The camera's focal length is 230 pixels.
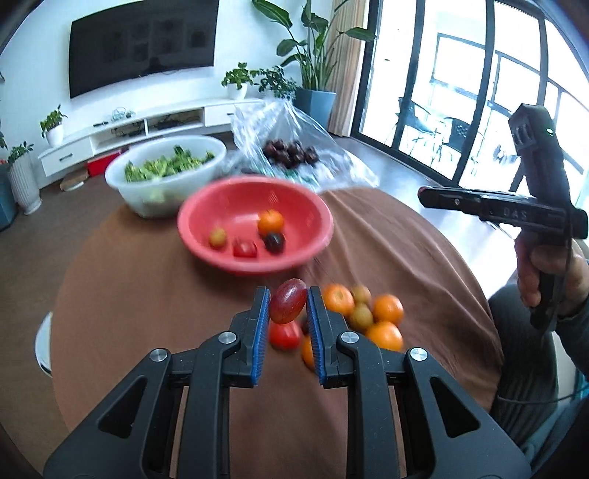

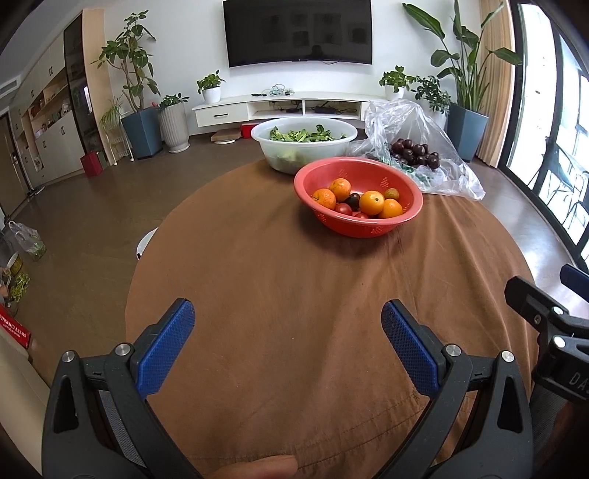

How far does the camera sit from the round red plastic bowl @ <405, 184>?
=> 0.333 meters.
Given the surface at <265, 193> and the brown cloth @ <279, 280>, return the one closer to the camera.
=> The brown cloth @ <279, 280>.
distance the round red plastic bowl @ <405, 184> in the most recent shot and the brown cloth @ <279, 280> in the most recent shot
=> 0.253 meters.
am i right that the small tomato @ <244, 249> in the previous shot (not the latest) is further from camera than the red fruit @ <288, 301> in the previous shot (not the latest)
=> Yes.
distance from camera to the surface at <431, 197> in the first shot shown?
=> 0.175 meters.
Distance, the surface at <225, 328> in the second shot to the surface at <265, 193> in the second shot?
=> 0.268 meters.
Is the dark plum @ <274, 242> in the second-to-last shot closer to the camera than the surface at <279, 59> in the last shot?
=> Yes.
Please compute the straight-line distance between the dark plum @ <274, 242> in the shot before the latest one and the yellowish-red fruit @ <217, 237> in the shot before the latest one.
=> 0.081 meters.
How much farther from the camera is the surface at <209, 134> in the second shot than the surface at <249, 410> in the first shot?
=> 2.099 meters.
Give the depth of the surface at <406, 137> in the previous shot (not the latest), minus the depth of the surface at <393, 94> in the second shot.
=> 0.616 meters.
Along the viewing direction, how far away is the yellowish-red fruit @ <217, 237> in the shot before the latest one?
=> 0.311 meters.
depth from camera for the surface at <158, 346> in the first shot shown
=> 0.197 meters.
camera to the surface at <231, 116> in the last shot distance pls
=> 1.840 meters.
